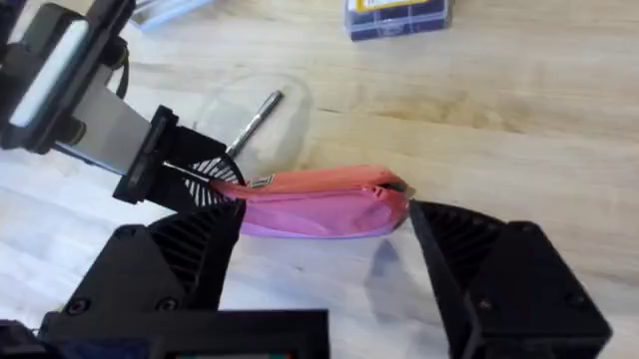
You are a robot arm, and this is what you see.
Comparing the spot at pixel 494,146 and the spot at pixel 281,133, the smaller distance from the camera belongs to the spot at pixel 494,146.
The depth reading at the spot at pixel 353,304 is 16.5 in.
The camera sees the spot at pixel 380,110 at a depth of 18.6 in.
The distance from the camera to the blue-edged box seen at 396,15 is 18.2 in.
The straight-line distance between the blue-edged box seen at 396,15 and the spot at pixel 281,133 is 8.5 in.
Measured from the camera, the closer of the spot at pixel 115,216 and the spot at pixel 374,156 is the spot at pixel 374,156.
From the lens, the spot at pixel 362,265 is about 16.8 in away.
